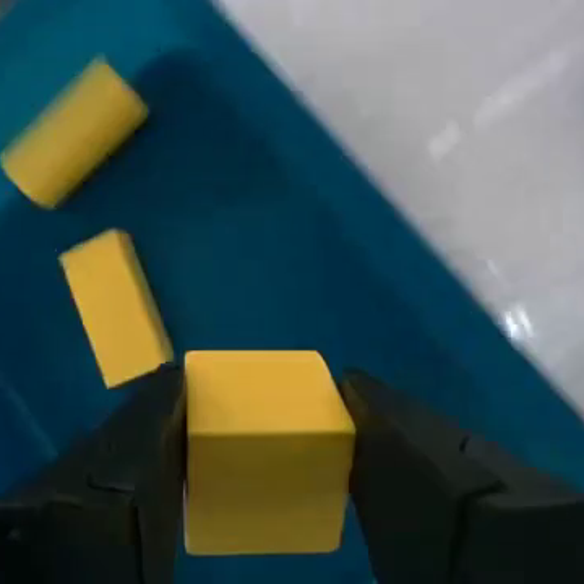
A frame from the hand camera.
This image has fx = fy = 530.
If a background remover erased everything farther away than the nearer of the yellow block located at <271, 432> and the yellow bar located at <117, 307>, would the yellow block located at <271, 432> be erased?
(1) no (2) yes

1

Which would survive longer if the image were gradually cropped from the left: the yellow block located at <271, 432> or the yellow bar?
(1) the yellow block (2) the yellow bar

1

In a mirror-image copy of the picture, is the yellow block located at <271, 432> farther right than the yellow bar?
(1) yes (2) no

2

